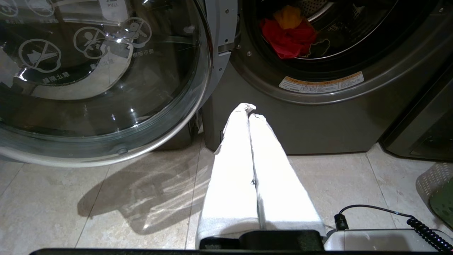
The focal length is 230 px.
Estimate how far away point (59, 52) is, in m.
0.365
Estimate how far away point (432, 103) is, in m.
0.685
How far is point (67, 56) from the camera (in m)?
0.373
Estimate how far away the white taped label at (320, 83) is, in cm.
63.9
